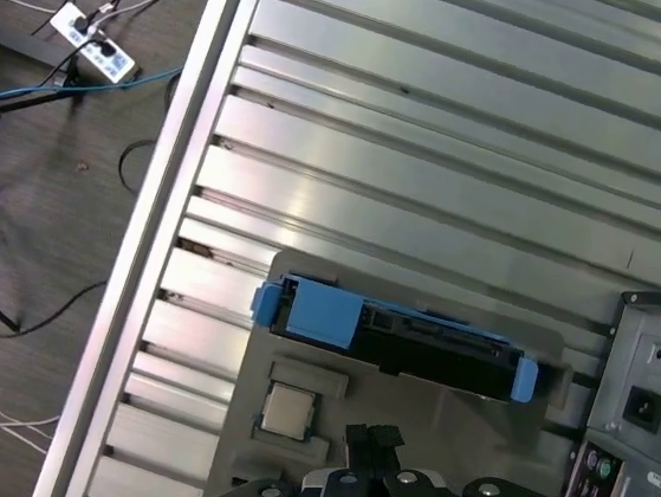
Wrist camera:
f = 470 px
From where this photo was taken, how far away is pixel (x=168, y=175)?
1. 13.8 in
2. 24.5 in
1
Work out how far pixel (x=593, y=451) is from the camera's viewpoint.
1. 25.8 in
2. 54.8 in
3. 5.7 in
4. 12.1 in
4
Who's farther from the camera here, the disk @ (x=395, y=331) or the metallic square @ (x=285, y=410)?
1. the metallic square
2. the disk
1
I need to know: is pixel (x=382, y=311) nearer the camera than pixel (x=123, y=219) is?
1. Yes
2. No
1
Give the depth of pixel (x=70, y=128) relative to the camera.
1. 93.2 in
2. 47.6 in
2
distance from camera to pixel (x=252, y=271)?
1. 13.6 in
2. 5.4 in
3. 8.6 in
1
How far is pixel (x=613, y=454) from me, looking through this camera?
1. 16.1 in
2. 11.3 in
2
